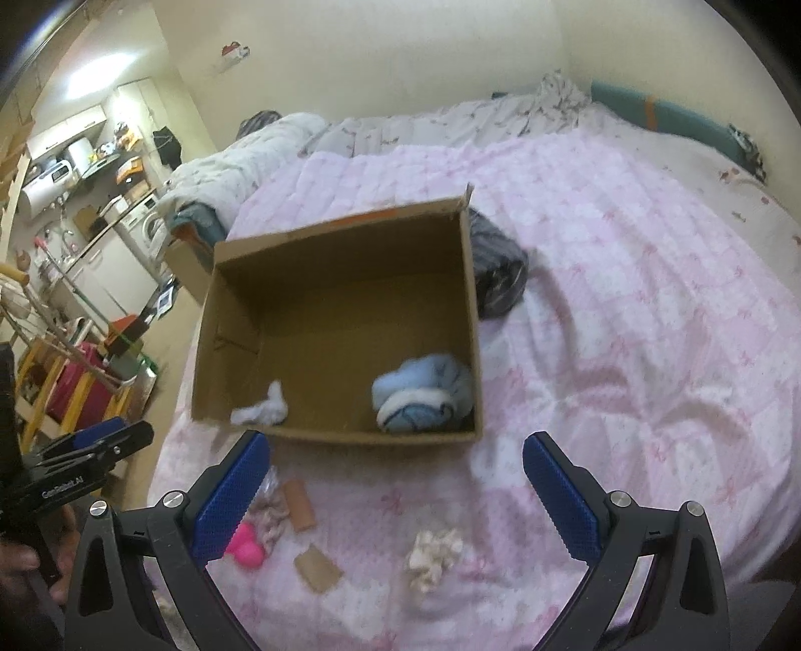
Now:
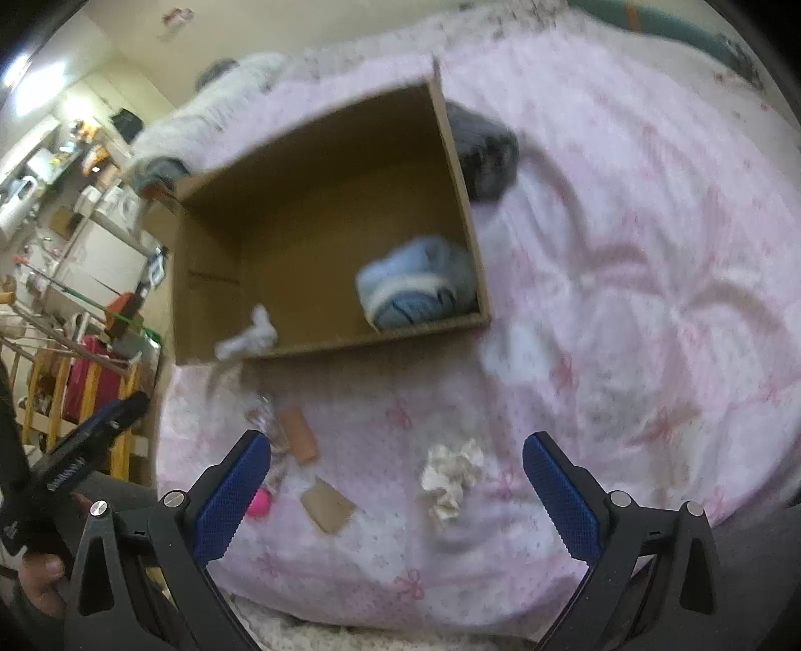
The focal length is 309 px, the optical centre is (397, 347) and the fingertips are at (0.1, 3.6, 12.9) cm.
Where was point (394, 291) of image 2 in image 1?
[405, 402]
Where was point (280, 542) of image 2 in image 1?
[268, 594]
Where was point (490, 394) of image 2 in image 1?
[474, 494]
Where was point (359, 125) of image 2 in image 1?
[392, 238]
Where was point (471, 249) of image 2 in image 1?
[474, 368]
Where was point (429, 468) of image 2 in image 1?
[416, 550]
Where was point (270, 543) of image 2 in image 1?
[258, 592]
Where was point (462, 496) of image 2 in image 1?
[441, 574]
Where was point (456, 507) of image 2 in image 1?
[435, 582]
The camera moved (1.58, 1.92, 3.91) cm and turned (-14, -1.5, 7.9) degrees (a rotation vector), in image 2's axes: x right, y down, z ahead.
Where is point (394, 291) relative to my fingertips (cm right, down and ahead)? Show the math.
Match in image 1: (405, 402)
Lens distortion: small
Without the rotation = (405, 402) rotated by (14, 1.5, -7.9) degrees = (415, 324)
Parallax in y = 324 - 291 = 33 px
Pixels from centre = 324 - 347 = -23 px
Depth = (focal length * move down - pixels from centre * move ahead) / parallax = (309 * 1.92 - (-23) * 3.91) / 33 = (593.28 - (-89.93)) / 33 = 683.21 / 33 = 20.7 cm
Right of the camera = (x - centre x) * depth / focal length = (394 - 397) * 20.7 / 309 = -0.2 cm
Down from the camera = (y - centre y) * depth / focal length = (291 - 347) * 20.7 / 309 = -3.8 cm
Offset = (right, down, depth) - fingertips = (-0.2, -3.8, 20.7) - (0.1, 3.6, 12.9) = (-0.3, -7.4, 7.8) cm
Between the fingers? no
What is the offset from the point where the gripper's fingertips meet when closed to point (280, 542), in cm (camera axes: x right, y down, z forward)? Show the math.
Match in image 1: (268, 594)
Lens distortion: too large to triangulate
Depth by eye ~ 20.9 cm
Right of the camera ~ -9.9 cm
Down from the camera ~ 16.5 cm
Offset = (right, down, depth) - fingertips = (-9.9, 16.5, 20.9) - (0.1, 3.6, 12.9) = (-10.0, 12.9, 8.0) cm
Between the fingers? no
